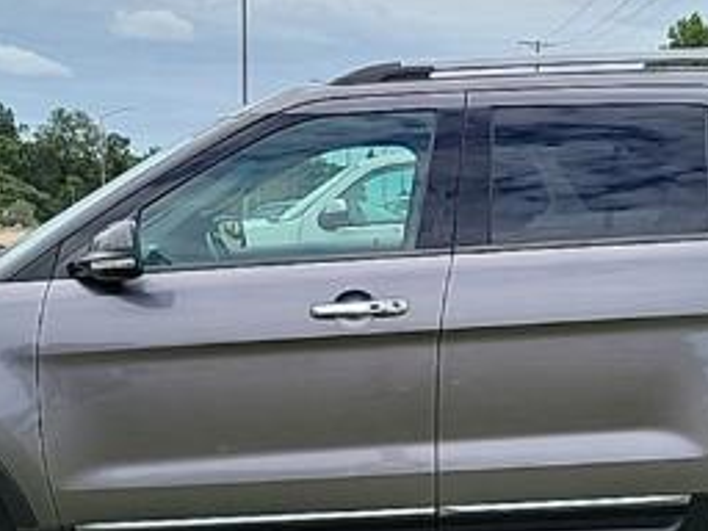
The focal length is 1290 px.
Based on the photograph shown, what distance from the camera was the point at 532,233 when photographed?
383 cm

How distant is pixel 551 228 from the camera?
3.84 m

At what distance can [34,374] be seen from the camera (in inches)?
147

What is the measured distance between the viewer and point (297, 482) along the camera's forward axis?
3.70 metres

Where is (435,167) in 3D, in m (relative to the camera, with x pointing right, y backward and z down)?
(0.25, -3.92, -0.29)

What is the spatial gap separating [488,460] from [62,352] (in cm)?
126

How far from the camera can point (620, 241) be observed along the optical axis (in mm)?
3799

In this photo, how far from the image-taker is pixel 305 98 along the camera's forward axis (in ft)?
13.2

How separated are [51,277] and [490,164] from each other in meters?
1.34

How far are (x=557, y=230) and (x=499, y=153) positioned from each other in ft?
0.98

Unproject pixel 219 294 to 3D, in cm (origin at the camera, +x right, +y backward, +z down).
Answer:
(-38, -375, 9)

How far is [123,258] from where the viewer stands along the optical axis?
373cm

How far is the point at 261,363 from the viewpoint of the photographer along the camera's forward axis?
12.1 feet

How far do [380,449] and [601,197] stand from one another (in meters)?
1.00

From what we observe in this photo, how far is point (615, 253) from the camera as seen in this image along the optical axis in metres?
3.77

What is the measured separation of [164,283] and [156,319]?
0.38ft

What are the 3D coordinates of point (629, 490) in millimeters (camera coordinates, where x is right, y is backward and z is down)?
(809, -3719, 661)

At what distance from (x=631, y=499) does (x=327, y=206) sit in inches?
49.7
